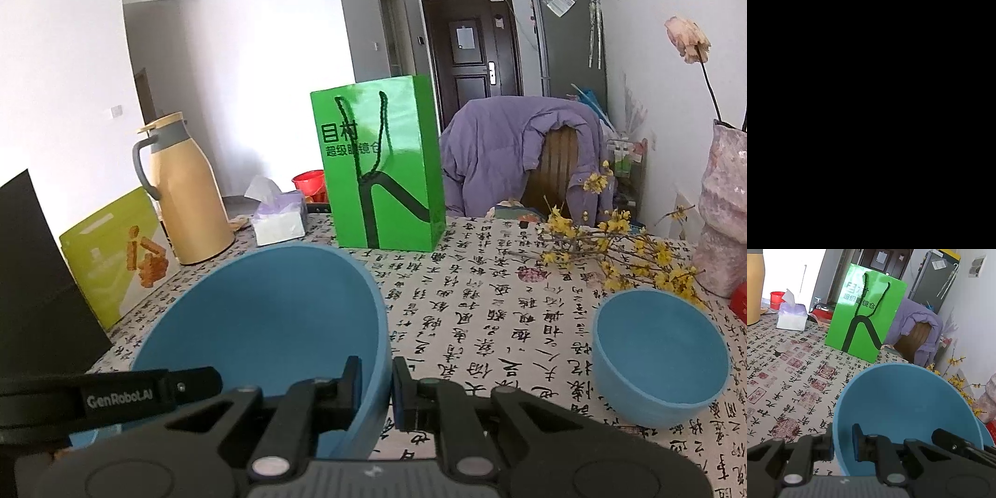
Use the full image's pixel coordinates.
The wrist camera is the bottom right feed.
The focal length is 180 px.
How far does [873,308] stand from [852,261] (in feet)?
14.17

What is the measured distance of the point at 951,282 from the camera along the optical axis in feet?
8.61

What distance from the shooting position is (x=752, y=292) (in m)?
0.44

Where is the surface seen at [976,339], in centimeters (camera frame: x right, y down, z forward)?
(105.4, -33.9, 151.2)

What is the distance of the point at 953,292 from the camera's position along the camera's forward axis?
8.108 ft

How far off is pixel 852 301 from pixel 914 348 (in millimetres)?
804

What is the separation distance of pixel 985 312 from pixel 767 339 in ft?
6.12

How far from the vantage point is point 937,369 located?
84.29 inches

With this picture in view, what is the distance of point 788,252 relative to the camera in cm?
221.7

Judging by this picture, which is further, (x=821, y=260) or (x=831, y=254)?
(x=831, y=254)

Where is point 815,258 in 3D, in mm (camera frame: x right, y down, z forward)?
(-810, -1876, 2286)

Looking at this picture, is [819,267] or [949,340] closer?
[949,340]

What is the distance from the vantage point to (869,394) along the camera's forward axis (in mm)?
180

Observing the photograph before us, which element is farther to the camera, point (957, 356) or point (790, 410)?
point (957, 356)

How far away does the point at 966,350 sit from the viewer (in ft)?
5.34

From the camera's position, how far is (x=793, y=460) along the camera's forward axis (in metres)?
0.07

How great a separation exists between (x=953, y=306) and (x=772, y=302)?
9.474 feet
